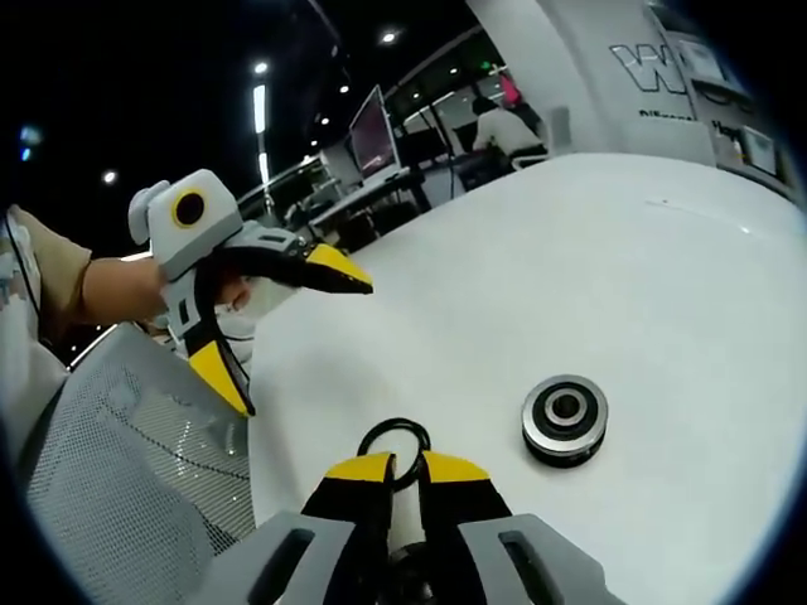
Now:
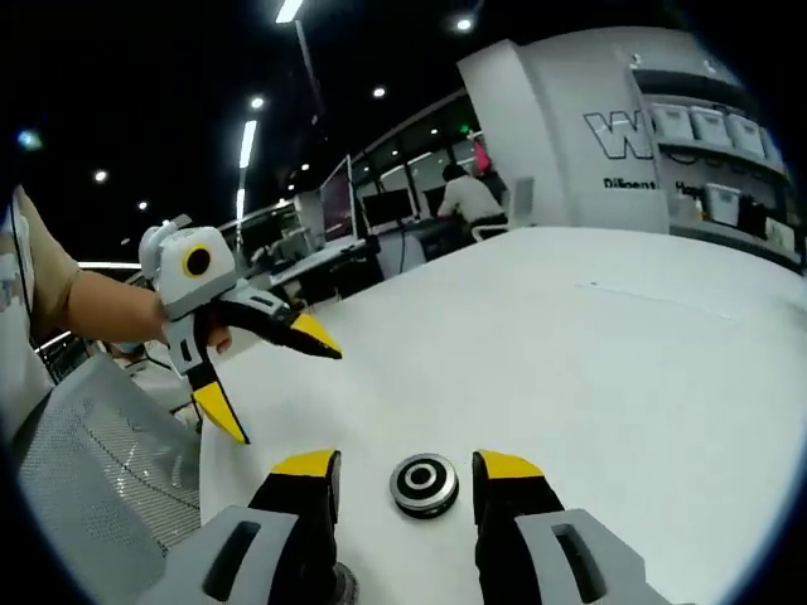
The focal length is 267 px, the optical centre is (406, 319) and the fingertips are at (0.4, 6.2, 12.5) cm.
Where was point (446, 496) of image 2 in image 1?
[598, 436]
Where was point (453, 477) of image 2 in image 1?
[604, 410]
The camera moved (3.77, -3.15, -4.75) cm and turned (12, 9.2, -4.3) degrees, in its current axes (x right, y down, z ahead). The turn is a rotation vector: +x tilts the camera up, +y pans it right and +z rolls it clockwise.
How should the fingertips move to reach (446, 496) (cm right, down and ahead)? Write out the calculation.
Same point in image 1: (598, 436)
Lens distortion: too large to triangulate
Estimated depth ~ 12.9 cm
Right of the camera ~ 2.3 cm
Down from the camera ~ 10.3 cm
From the fingertips = (right, down, depth) - fingertips = (2.3, 10.3, 12.9) - (0.4, 6.2, 12.5) = (1.9, 4.1, 0.4) cm
Would closing now pinch that exact spot? no
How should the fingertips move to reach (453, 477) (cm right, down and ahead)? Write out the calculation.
Same point in image 1: (604, 410)
Lens distortion: too large to triangulate
Estimated depth ~ 13.8 cm
Right of the camera ~ 2.8 cm
Down from the camera ~ 9.4 cm
From the fingertips = (right, down, depth) - fingertips = (2.8, 9.4, 13.8) - (0.4, 6.2, 12.5) = (2.4, 3.2, 1.3) cm
Would closing now pinch that exact spot? no
